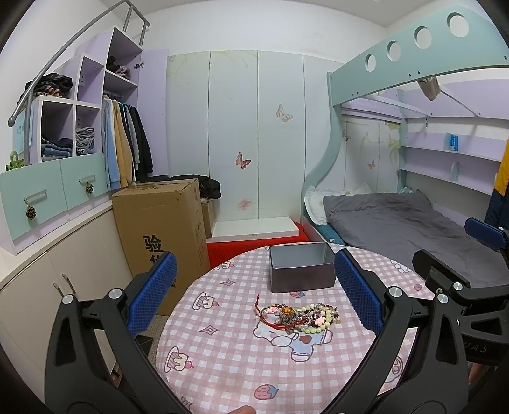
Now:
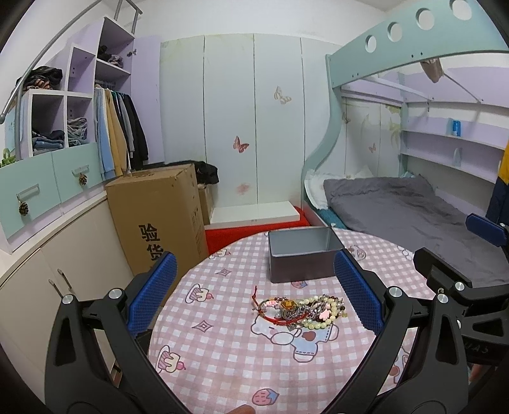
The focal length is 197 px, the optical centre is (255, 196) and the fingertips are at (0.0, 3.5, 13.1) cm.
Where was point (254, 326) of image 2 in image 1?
[256, 330]
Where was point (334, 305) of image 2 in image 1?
[329, 312]
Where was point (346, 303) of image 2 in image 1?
[340, 311]
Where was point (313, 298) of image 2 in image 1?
[309, 306]
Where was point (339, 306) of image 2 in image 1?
[333, 314]
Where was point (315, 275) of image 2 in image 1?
[312, 287]
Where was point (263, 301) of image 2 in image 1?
[264, 308]
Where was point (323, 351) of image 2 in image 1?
[318, 353]
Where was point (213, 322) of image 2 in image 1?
[219, 327]
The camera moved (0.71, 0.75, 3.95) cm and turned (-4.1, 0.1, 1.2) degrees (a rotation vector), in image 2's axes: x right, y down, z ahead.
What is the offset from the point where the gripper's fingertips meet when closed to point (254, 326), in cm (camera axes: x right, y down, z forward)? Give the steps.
Same point in image 1: (256, 330)
Lens distortion: too large to triangulate
Depth by eye ≈ 25.4 cm
Right of the camera ≈ -0.2 cm
Down from the camera ≈ 20.0 cm
Offset = (right, down, depth) - fingertips = (-0.2, 20.0, 25.4) - (0.0, 3.5, 13.1) = (-0.2, 16.5, 12.3) cm
Between the fingers? no
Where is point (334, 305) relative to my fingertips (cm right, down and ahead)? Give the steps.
Same point in image 1: (329, 312)
Lens distortion: too large to triangulate
Depth by eye ≈ 26.2 cm
Right of the camera ≈ 12.7 cm
Down from the camera ≈ 17.5 cm
Offset = (right, down, depth) - fingertips = (12.7, 17.5, 26.2) - (0.0, 3.5, 13.1) = (12.7, 14.0, 13.1) cm
Between the fingers? no
